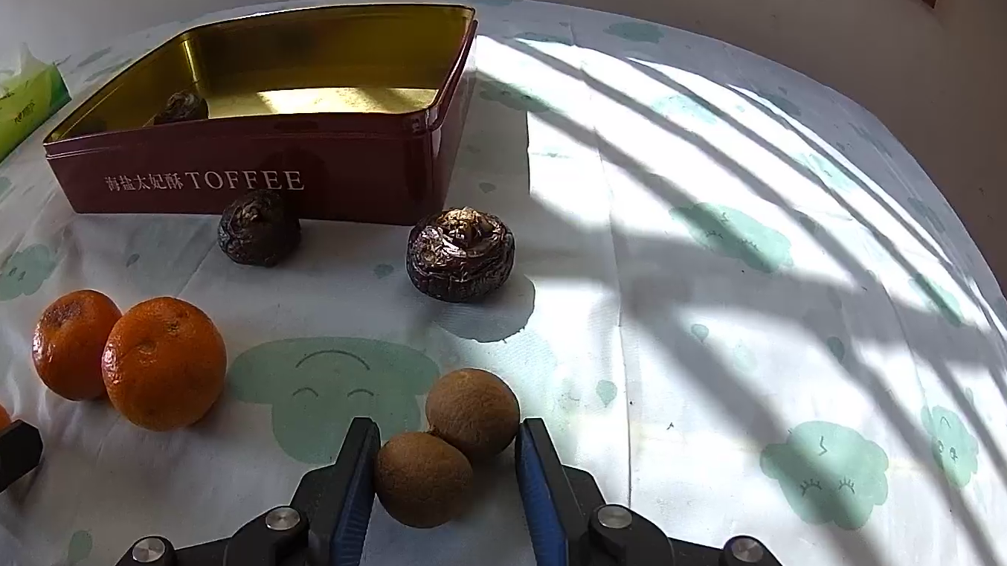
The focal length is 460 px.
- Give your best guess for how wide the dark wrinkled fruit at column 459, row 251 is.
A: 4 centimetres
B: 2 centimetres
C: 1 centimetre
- A: 4 centimetres
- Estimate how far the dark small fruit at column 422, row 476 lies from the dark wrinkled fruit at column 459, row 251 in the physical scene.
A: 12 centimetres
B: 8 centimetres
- B: 8 centimetres
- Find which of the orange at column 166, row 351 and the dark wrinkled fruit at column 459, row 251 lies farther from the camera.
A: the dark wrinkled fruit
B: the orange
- A: the dark wrinkled fruit
